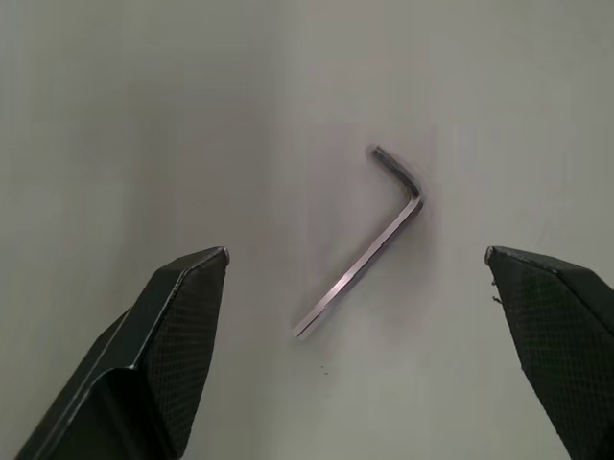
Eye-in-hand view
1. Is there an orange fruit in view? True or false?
false
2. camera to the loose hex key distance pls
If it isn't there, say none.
136 mm
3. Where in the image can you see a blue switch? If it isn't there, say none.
none
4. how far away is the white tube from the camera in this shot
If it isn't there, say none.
none
